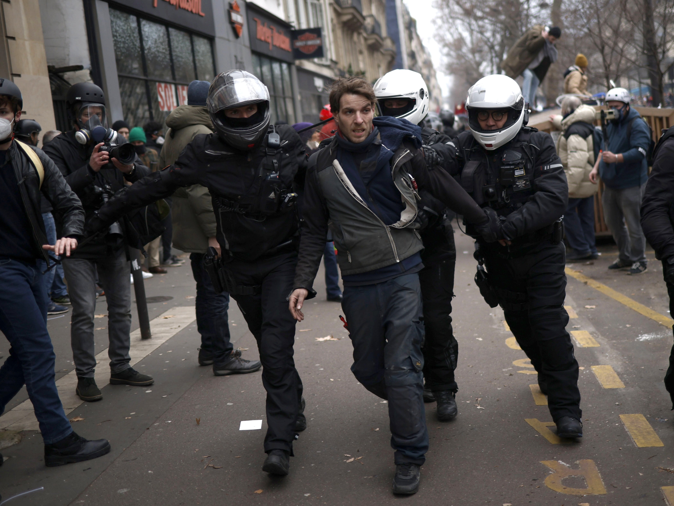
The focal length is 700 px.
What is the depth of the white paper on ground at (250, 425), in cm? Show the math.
Endpoints: (240, 425), (261, 424)
True size ≈ 13.9 cm
Size in the image = √((261 − 240)² + (425 − 424)²) = 21 px
Distance from the camera = focal length × true size / size in the image = 700 × 13.9 / 21 = 463.3 cm
